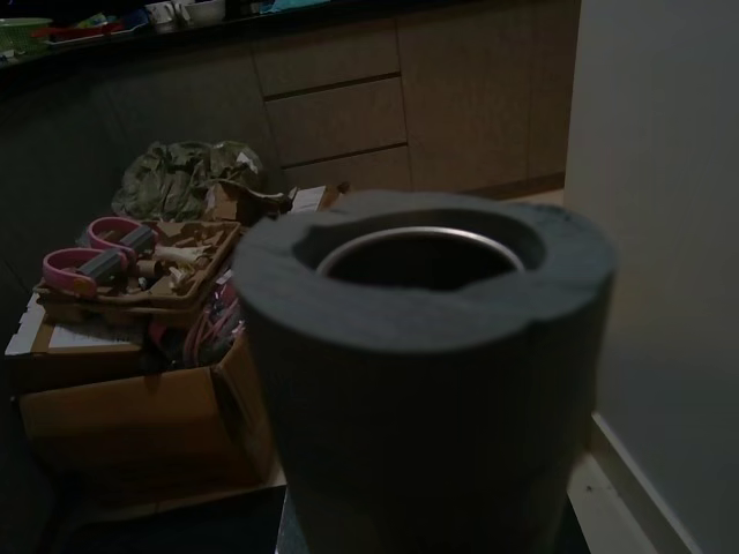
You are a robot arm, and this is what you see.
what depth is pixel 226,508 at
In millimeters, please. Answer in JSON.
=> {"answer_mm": 889}
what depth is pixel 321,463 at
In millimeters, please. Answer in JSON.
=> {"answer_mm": 62}
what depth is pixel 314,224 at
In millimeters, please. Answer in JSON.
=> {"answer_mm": 77}
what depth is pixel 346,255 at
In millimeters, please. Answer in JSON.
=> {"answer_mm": 78}
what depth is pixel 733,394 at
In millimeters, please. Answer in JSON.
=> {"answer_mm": 512}
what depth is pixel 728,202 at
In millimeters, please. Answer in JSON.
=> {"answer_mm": 467}
